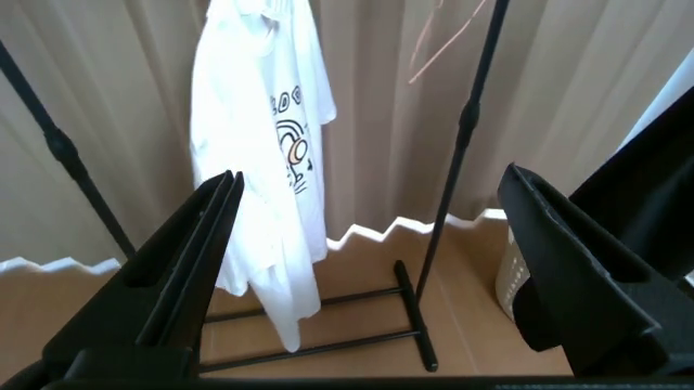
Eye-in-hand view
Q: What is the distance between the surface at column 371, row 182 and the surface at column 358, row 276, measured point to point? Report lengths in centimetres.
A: About 37.6 centimetres.
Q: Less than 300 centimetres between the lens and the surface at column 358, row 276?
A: Yep.
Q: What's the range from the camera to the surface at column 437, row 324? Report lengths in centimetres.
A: About 125.7 centimetres.
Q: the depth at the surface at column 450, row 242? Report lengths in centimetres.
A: About 151.5 centimetres.
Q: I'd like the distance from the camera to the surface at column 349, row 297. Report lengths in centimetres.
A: About 131.0 centimetres.
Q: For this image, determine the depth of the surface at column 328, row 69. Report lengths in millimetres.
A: About 935 millimetres.
